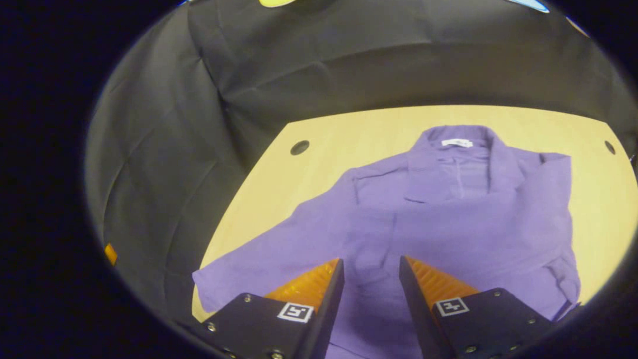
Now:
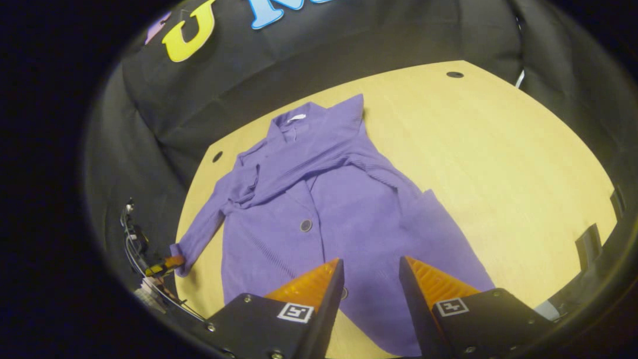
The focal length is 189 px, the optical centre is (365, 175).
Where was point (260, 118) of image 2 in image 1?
[381, 110]
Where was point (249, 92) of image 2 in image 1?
[375, 69]
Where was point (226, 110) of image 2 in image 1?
[329, 84]
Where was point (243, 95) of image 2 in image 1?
[364, 70]
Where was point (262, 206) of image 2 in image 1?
hidden
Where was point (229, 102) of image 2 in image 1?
[339, 74]
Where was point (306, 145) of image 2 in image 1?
[508, 217]
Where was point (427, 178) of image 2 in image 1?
out of view
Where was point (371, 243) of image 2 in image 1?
out of view
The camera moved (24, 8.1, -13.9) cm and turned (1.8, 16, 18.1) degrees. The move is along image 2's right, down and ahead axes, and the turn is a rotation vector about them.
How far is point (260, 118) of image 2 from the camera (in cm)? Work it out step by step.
Match in image 1: (381, 110)
Lens distortion: too large to triangulate
Depth by eye ≈ 59.6 cm
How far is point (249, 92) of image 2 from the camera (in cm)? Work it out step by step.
Match in image 1: (375, 69)
Lens distortion: too large to triangulate
Depth by eye ≈ 50.7 cm
